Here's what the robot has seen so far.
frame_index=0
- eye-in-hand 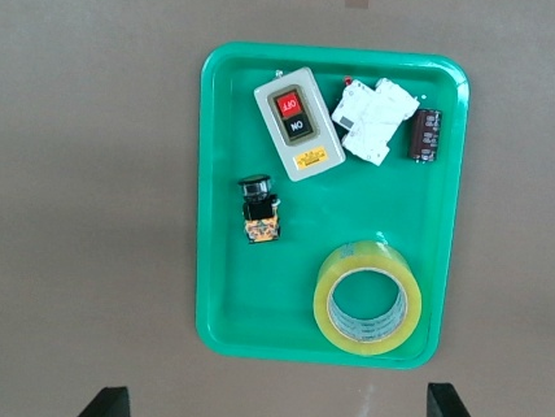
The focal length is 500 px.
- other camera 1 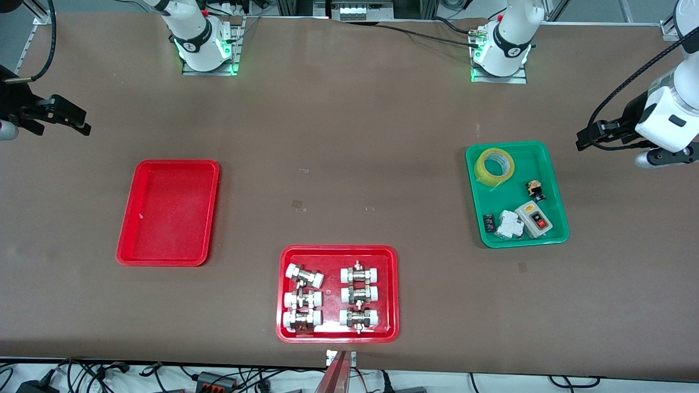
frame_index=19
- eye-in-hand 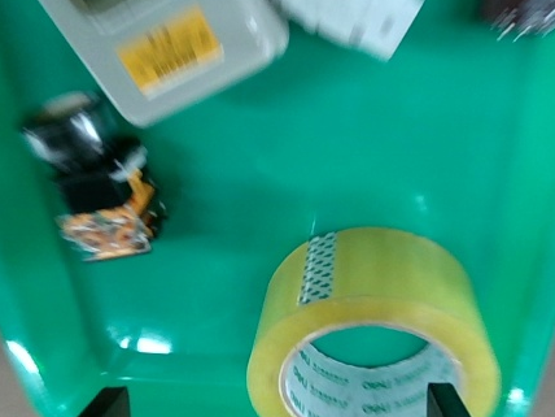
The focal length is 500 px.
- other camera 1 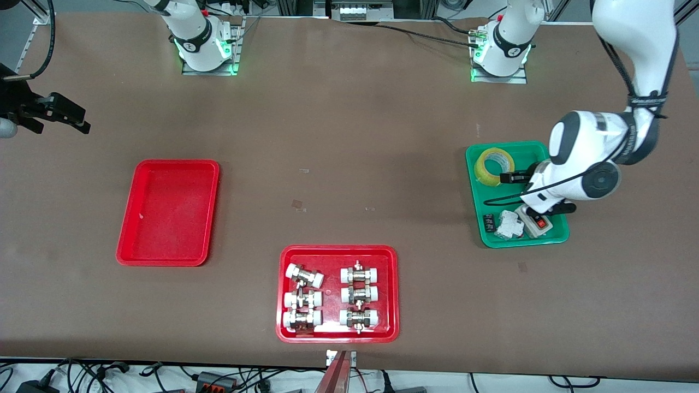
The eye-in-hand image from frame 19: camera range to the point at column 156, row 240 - 248 mm
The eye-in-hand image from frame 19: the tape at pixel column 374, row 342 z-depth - 268 mm
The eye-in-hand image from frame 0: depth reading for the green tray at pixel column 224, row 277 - 563 mm
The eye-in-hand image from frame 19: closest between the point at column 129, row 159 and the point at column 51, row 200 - The point at column 129, row 159
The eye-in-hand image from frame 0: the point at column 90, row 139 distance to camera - 554 mm
